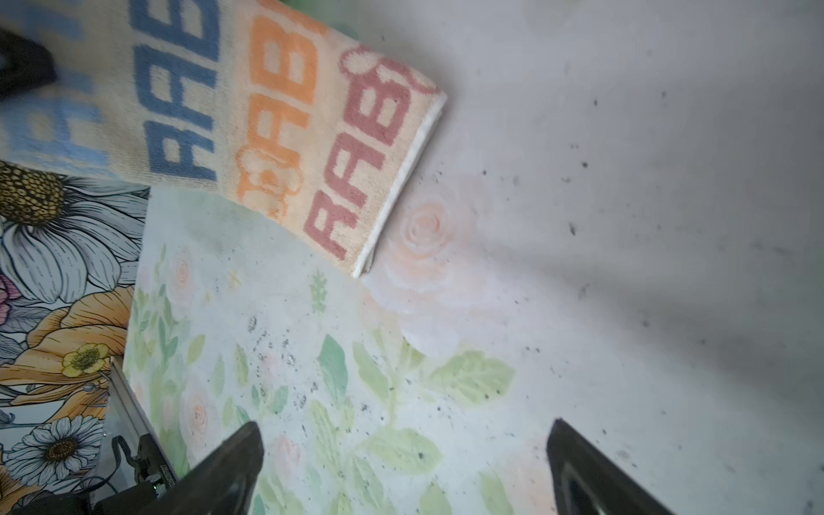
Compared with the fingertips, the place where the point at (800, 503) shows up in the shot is lower.
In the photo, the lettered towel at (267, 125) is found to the left of the gripper.
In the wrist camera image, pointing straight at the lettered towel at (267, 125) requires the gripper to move up.
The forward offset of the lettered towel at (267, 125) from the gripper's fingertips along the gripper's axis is 167 millimeters.
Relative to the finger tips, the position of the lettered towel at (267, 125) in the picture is higher.
